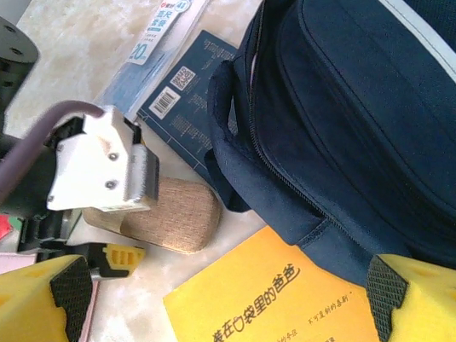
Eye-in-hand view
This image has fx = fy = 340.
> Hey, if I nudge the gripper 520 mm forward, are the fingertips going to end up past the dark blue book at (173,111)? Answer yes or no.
yes
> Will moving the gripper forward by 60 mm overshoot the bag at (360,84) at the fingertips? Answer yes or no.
no
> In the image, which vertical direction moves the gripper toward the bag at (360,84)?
up
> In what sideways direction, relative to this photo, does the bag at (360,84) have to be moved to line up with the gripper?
left
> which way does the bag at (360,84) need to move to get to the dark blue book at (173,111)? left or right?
left
